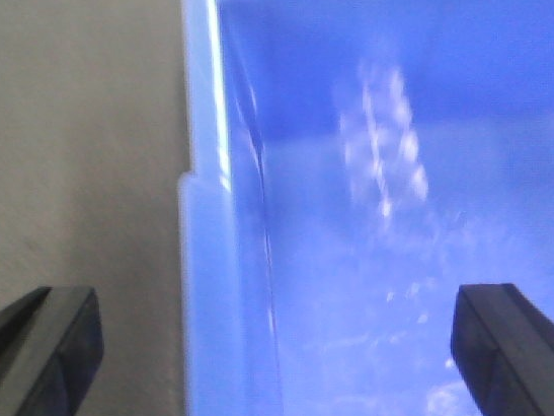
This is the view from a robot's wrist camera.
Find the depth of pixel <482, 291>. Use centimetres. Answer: 10.6 centimetres
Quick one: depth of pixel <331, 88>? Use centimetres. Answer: 31.4 centimetres
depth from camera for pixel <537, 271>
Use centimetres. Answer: 33.4 centimetres
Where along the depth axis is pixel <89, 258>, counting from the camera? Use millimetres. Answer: 368 millimetres
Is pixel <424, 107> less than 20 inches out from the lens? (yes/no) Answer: Yes
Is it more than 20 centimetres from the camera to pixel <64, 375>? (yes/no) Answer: No
